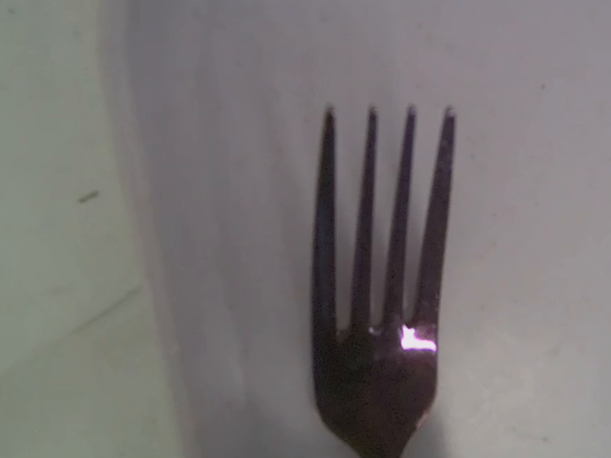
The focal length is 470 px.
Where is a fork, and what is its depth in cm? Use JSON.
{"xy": [375, 363], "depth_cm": 8.8}
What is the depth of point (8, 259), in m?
0.073
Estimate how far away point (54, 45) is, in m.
0.067
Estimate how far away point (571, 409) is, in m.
0.106
